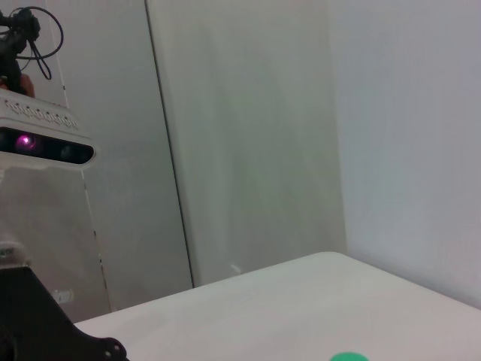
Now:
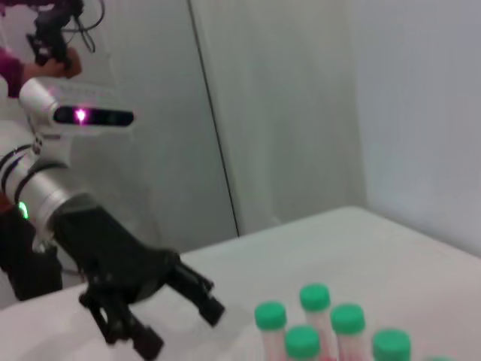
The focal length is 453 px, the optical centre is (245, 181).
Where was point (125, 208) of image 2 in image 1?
[68, 249]
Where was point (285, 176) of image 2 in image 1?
[248, 219]
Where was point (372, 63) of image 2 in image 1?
[361, 93]
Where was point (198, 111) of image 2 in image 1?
[156, 148]
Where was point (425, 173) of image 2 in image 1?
[419, 215]
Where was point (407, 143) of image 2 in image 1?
[399, 181]
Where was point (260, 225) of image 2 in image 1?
[217, 272]
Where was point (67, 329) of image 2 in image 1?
out of view
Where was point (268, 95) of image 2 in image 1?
[234, 133]
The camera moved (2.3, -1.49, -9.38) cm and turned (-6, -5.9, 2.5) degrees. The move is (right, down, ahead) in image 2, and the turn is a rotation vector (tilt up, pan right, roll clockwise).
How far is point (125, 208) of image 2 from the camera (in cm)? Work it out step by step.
Same point in image 1: (68, 249)
Lens distortion: small
With the camera's turn undone = (68, 249) rotated by (6, 5.9, -2.5) degrees = (123, 206)
Parallax in x = 123 - 125 = -2 px, too small to triangulate
Depth by eye ≈ 194.7 cm
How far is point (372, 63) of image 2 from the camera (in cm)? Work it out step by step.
Same point in image 1: (361, 93)
Lens distortion: small
With the camera's turn undone = (361, 93) rotated by (6, 5.9, -2.5) degrees = (411, 32)
Parallax in x = 411 - 372 = 39 px
Pixels from centre = 411 - 245 = 166 px
Depth = (focal length × move right - pixels from centre × move ahead) / parallax = (453 × 2.3 - 166 × (-9.38)) / 39 = (1041.9 - (-1557.08)) / 39 = 2598.98 / 39 = 66.6 cm
